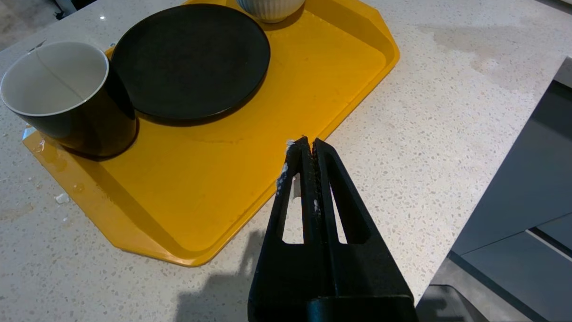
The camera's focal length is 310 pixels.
**Question:** Which is farther from the spot the photo was taken from, the point at <437, 93> or the point at <485, 260>? Use a full sentence.
**Answer:** Of the pair the point at <437, 93> and the point at <485, 260>, the one farther out is the point at <485, 260>.

**Question:** How far is the yellow tray near <357, 31> to the point at <86, 105>? (in inches) Use a full sentence.
**Answer:** Measured point to point, the yellow tray near <357, 31> and the point at <86, 105> are 13.7 inches apart.

**Question:** Which is farther from the spot the photo was taken from, the point at <23, 276> or the yellow tray near <357, 31>? Use a full sentence.
**Answer:** Of the pair the point at <23, 276> and the yellow tray near <357, 31>, the one farther out is the yellow tray near <357, 31>.

**Question:** Measure the straight-line distance from the point at <186, 280> to the point at <374, 101>. (in inches) Use a full sentence.
**Answer:** The point at <186, 280> and the point at <374, 101> are 11.5 inches apart.

**Question:** I'd like the distance from the camera to the point at <335, 117>. (in inches) Use a full sentence.
**Answer:** Looking through the camera, the point at <335, 117> is about 14.5 inches away.

**Question:** Depth estimate for the point at <186, 280>, please. (in inches) Use a full sentence.
**Answer:** The estimated depth of the point at <186, 280> from the camera is 11.0 inches.

